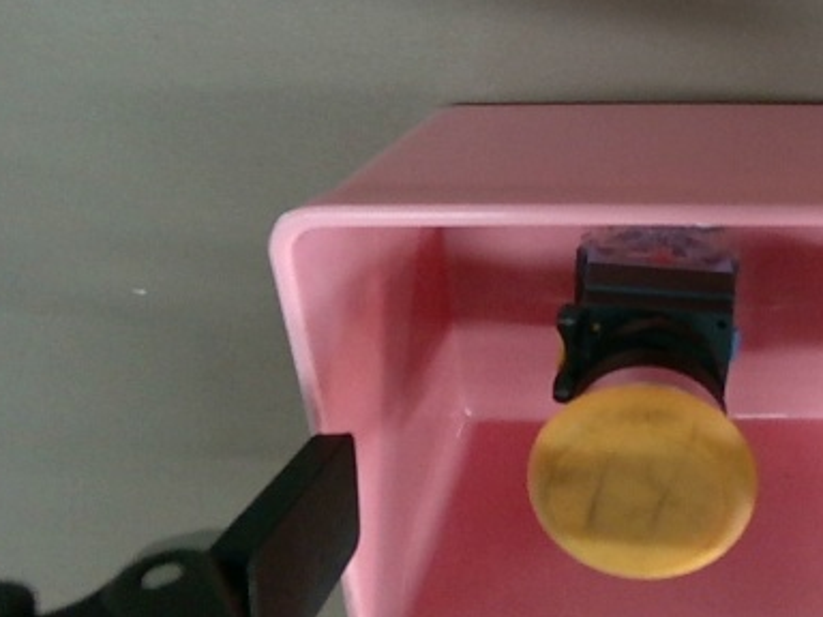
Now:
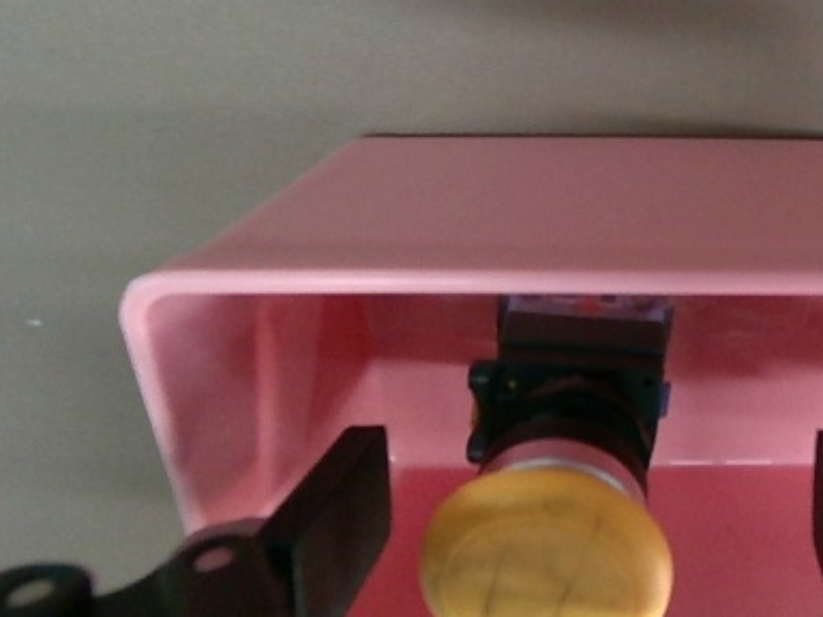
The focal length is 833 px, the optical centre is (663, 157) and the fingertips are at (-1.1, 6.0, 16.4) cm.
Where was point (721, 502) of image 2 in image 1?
[782, 452]
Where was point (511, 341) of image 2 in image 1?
[593, 288]
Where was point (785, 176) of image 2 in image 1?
out of view
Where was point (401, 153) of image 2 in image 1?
[484, 117]
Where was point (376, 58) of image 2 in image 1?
[452, 34]
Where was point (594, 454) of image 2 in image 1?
[680, 379]
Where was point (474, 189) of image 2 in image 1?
[554, 145]
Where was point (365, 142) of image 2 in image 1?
[449, 109]
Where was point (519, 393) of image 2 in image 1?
[604, 333]
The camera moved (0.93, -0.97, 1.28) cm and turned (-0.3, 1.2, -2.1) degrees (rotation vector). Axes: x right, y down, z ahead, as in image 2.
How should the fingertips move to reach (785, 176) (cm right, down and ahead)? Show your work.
Match in image 1: out of view, so can't triangulate
Estimated depth ≈ 16.2 cm
Right of the camera = (x − centre x) × depth ÷ focal length = (785 − 663) × 16.2 ÷ 833 = 2.4 cm
Down from the camera = (y − centre y) × depth ÷ focal length = (176 − 157) × 16.2 ÷ 833 = 0.4 cm
Offset = (right, down, depth) − fingertips = (2.4, 0.4, 16.2) − (-1.1, 6.0, 16.4) = (3.5, -5.6, -0.2) cm
Is that point where the fingertips would close? no
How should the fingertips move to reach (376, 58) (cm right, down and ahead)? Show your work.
Match in image 1: (452, 34)
Lens distortion: small
With the camera's turn undone = (452, 34) rotated by (0.3, -1.2, 2.1) degrees = (438, 21)
Disparity in x = 438 − 376 = 62 px
Pixels from centre = 438 − 663 = -225 px
Depth = (focal length × move right − pixels from centre × move ahead) ÷ disparity = (833 × 0.93 − (-225) × 1.28) ÷ 62 = (774.69 − (-288)) ÷ 62 = 1062.69 ÷ 62 = 17.1 cm
Right of the camera = (x − centre x) × depth ÷ focal length = (376 − 663) × 17.1 ÷ 833 = -5.9 cm
Down from the camera = (y − centre y) × depth ÷ focal length = (58 − 157) × 17.1 ÷ 833 = -2.0 cm
Offset = (right, down, depth) − fingertips = (-5.9, -2.0, 17.1) − (-1.1, 6.0, 16.4) = (-4.8, -8.0, 0.7) cm
Is that point where the fingertips would close? no
